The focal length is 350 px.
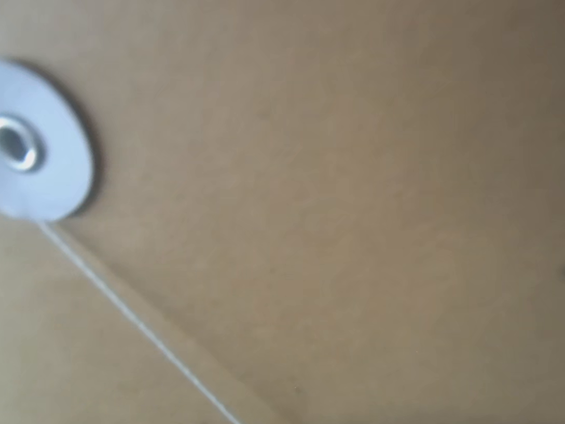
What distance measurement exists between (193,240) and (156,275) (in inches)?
0.51

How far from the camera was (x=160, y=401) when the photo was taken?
8.5 centimetres

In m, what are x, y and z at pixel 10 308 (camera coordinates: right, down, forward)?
(-0.067, 0.022, 0.078)

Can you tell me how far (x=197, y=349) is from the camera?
0.262 feet

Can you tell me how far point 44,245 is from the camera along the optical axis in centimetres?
7.1

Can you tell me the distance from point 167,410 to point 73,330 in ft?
0.10

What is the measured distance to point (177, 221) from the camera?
6.7cm

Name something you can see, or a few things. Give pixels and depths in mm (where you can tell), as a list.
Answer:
- disc (14,139): 62 mm
- string (149,330)

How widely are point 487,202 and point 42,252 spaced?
86mm

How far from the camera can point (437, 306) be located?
0.07 metres

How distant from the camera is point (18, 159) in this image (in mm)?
63

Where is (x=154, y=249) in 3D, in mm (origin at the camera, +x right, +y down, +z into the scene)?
(-27, 8, 70)

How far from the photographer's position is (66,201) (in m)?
0.07

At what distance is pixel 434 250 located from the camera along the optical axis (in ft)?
0.21

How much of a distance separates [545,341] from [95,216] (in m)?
0.09
